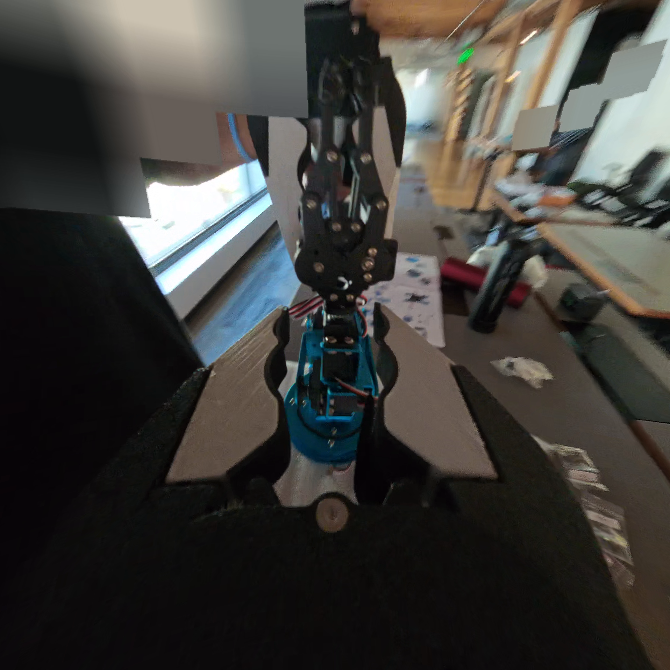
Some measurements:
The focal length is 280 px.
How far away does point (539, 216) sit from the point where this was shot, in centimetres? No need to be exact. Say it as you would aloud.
Two hundred forty centimetres.
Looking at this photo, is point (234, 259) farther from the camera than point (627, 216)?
No.
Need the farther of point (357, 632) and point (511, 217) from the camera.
Point (511, 217).
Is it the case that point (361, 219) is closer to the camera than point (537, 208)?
Yes.
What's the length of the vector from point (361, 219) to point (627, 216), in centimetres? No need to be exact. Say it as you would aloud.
Five hundred thirty-nine centimetres.
